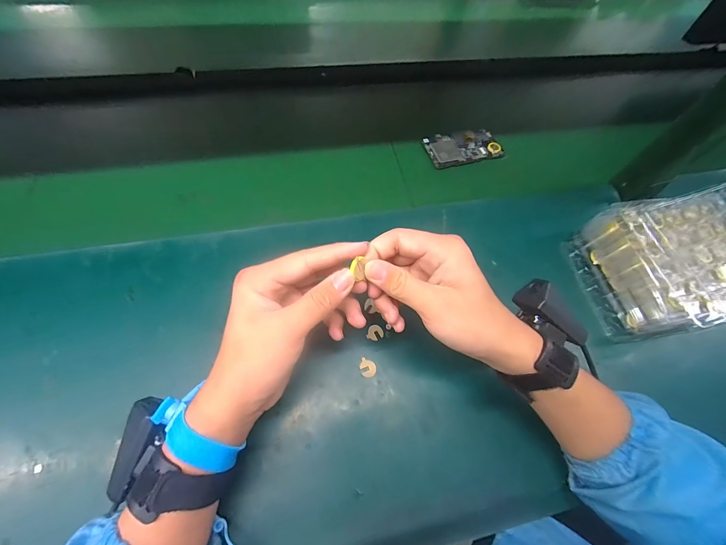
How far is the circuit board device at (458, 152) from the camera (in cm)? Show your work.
Opposite edges: (428, 155), (498, 141)
Real size ≈ 11.6 cm
Apparent size = sqrt((498 - 428)^2 + (155 - 141)^2) = 71 px
Focal length ≈ 310 px
Depth = focal length * real size / apparent size = 310 * 11.6 / 71 = 50.6 cm
